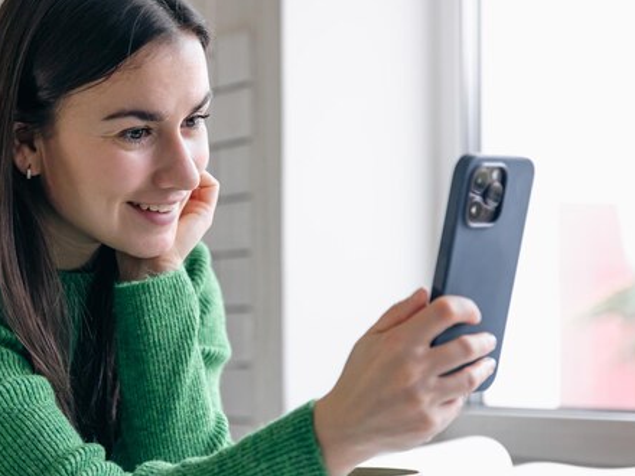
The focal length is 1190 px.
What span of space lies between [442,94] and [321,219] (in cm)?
33

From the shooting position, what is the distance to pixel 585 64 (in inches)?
72.5

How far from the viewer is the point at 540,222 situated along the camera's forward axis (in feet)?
6.19

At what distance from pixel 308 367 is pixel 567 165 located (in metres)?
0.51

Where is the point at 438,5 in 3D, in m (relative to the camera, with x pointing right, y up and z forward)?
(0.20, 0.38, 1.97)

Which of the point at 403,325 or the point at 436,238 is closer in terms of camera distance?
the point at 403,325

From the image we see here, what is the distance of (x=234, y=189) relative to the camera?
5.96 feet

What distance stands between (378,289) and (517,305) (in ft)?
0.74

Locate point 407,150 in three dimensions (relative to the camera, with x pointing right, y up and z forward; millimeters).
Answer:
(144, 140, 1916)

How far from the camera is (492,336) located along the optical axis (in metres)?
0.81

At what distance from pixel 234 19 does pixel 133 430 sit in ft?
2.60

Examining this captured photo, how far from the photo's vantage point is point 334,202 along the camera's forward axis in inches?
71.0

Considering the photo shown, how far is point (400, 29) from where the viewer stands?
191cm

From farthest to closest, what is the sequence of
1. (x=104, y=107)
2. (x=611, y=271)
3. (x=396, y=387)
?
1. (x=611, y=271)
2. (x=104, y=107)
3. (x=396, y=387)

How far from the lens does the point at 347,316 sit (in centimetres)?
182

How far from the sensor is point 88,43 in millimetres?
1125

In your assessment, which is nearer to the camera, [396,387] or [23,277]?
[396,387]

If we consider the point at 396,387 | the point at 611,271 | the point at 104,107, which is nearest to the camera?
the point at 396,387

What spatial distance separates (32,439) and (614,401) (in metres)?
1.08

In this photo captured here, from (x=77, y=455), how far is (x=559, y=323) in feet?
3.58

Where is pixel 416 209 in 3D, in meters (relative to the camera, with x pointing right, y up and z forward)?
(0.16, 0.05, 1.93)

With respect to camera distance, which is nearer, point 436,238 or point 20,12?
point 20,12

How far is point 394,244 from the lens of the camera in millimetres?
1892
